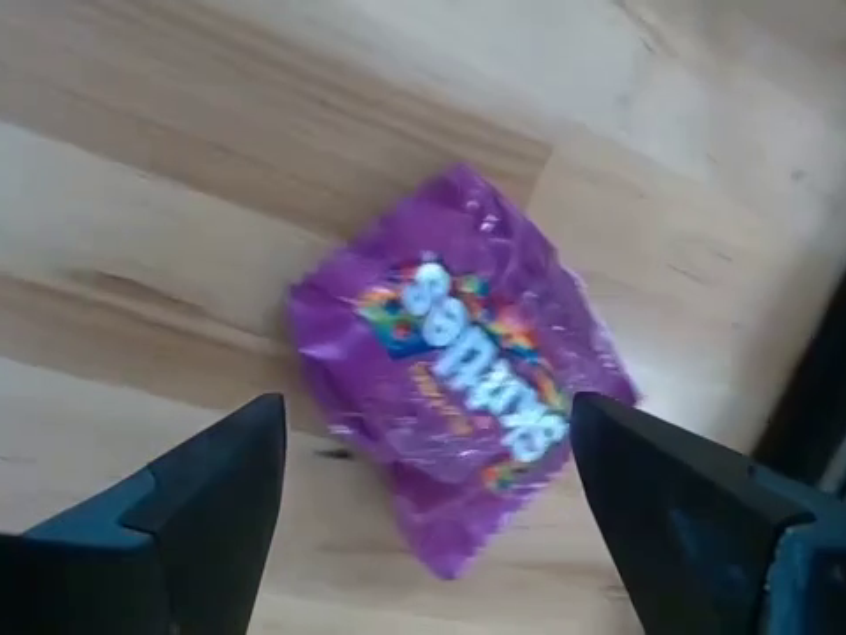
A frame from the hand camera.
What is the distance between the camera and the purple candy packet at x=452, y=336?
About 13.0 cm from the camera.
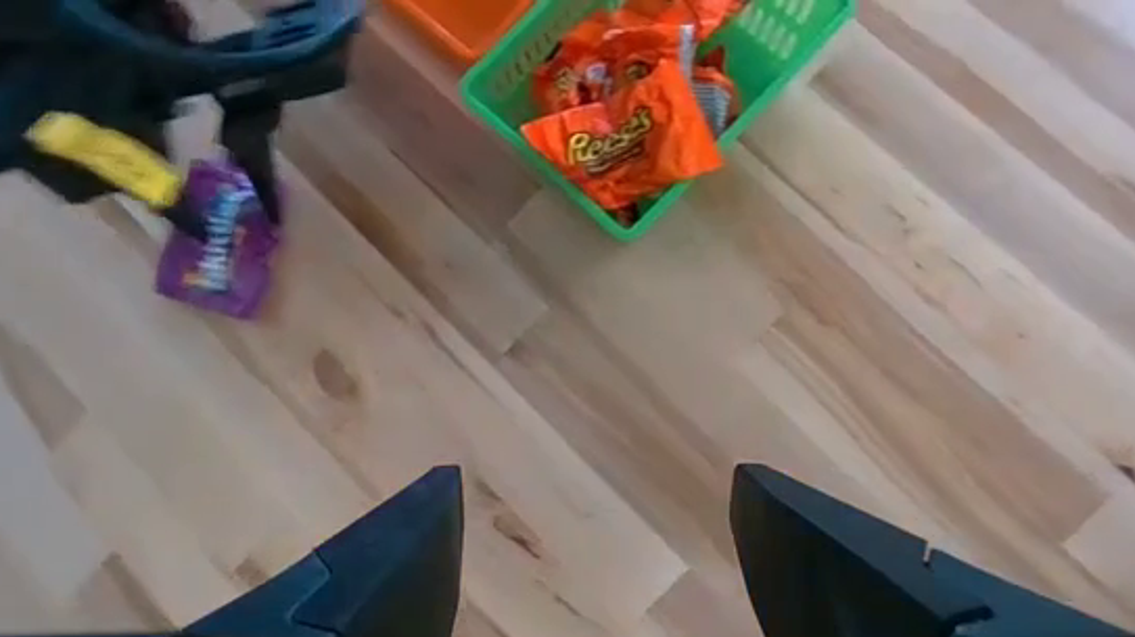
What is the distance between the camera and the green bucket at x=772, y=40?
About 35.0 cm from the camera.
